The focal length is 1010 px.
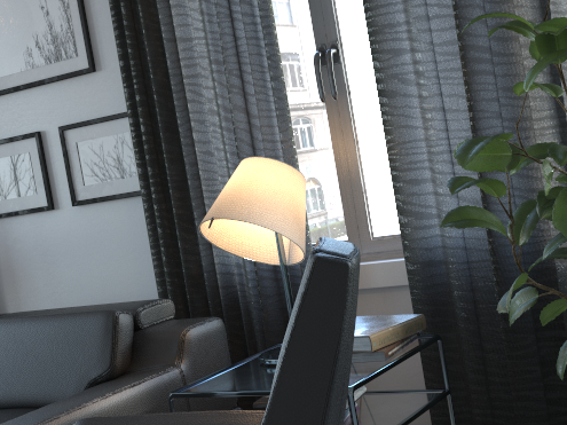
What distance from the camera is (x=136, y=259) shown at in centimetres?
401

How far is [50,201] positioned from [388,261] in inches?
60.9

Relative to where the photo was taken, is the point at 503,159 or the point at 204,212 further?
the point at 204,212

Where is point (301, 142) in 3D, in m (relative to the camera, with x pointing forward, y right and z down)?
(3.61, 0.07, -0.25)

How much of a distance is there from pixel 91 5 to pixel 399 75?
140cm

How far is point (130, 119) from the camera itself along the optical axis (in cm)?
382

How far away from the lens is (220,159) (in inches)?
142

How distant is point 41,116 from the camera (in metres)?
4.17

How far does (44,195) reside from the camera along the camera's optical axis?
4.20 m

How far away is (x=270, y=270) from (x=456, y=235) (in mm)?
695

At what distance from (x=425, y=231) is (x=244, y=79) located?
84 cm

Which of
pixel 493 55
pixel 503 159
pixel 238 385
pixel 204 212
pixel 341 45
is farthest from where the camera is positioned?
pixel 204 212

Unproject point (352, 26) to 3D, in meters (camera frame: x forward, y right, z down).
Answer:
(3.45, 0.23, -0.63)

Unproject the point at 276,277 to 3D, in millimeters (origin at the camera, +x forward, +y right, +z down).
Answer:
(3534, -23, 227)

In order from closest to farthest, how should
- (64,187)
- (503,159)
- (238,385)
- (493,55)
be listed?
1. (503,159)
2. (238,385)
3. (493,55)
4. (64,187)

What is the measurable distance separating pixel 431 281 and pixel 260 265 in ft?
2.03

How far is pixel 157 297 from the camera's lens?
3.98 meters

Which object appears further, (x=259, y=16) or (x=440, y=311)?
(x=259, y=16)

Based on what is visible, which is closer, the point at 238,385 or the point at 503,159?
the point at 503,159

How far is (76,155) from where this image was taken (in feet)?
13.4

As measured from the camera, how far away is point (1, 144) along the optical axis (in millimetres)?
4292

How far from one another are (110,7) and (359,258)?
213 cm

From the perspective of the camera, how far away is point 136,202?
3967mm
